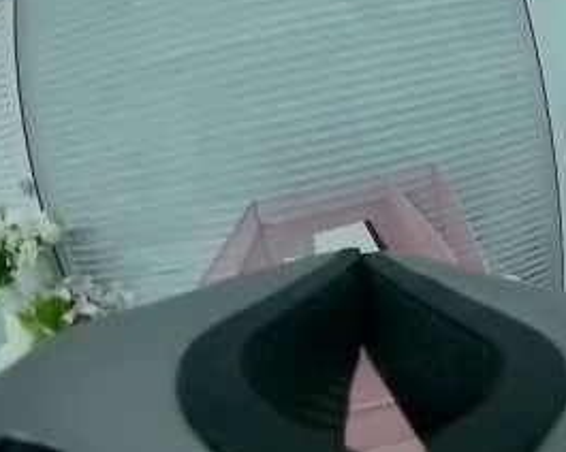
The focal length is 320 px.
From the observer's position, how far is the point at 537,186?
53.8 cm

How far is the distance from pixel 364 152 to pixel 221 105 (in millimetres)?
268

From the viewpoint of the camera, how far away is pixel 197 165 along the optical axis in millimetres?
592

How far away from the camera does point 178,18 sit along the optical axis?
1.648ft

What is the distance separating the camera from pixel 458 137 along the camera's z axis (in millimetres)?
521

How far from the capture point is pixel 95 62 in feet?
1.803

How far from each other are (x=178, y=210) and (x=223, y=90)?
23.7 centimetres

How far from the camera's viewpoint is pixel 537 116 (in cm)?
48.6

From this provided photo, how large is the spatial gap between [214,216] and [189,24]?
1.156 ft

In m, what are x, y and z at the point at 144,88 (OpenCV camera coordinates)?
(-0.265, -0.232, 0.555)

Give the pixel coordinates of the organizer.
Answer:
[417,201]

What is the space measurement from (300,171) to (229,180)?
0.419ft

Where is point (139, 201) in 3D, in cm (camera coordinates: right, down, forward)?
(-27.3, -3.5, 63.1)

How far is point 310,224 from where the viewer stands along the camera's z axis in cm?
57.0

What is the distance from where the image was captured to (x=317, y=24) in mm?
478

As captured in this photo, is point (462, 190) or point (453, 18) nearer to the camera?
point (453, 18)
